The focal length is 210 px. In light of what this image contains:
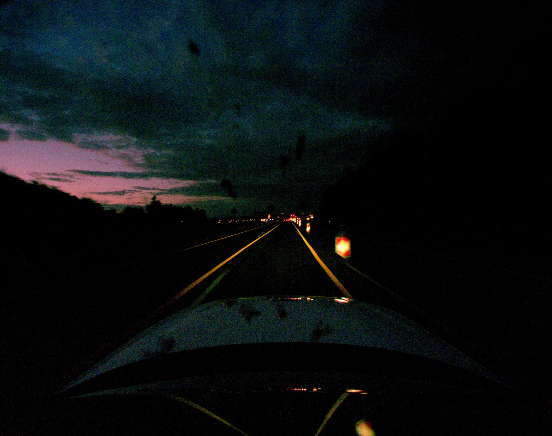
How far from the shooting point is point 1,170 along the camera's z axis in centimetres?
3972

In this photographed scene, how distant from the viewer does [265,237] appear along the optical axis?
16097mm

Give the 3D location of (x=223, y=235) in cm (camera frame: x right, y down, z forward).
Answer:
(-513, 169, 1879)

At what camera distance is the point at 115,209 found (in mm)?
41630

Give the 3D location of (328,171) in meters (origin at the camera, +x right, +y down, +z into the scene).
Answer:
(1.78, -1.63, 7.51)

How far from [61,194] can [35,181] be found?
474cm

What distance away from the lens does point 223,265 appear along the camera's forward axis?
6719 millimetres

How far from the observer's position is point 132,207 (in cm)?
4656

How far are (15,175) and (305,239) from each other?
60961 millimetres

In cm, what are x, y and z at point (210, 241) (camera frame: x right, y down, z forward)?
(-474, 166, 1403)

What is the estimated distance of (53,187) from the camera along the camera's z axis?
4661cm

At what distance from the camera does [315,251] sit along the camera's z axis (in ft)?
29.8

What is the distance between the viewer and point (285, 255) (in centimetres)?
841

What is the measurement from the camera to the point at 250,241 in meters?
13.6
